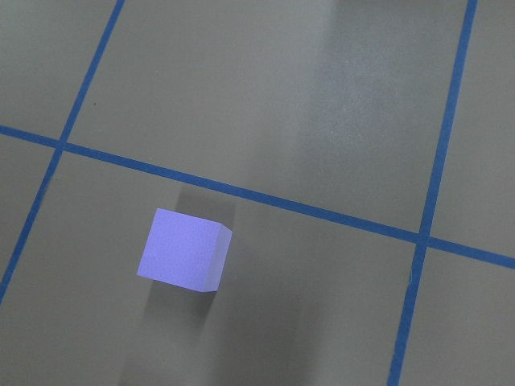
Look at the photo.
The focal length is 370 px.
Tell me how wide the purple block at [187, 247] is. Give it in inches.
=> 2.9 inches
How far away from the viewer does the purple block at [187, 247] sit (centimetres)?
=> 32.2 centimetres
